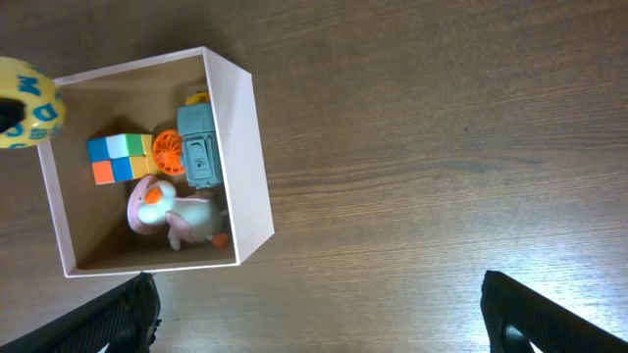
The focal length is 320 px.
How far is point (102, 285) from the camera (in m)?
0.426
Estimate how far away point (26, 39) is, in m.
0.412
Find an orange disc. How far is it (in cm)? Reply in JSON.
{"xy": [167, 145], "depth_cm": 35.6}
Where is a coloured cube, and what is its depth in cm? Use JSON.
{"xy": [103, 172], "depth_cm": 34.7}
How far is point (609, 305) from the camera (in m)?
0.316
